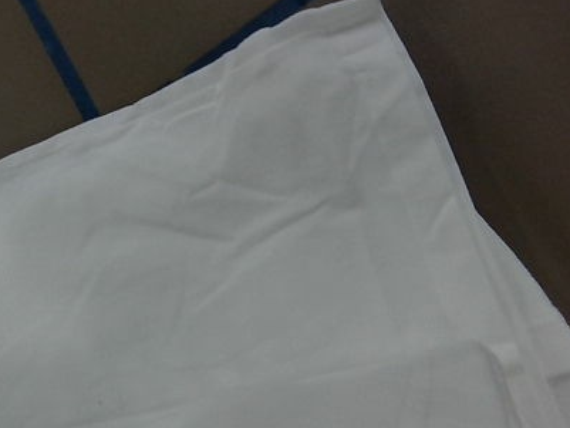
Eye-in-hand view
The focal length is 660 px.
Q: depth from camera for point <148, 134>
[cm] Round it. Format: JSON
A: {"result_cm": 32}
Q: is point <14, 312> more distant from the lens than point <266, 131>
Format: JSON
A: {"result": true}
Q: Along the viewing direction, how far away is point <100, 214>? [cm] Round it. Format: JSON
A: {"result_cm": 33}
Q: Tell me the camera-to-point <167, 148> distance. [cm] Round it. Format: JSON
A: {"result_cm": 32}
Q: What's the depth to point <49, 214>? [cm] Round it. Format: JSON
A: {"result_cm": 34}
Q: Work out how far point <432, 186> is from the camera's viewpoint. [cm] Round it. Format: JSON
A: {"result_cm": 29}
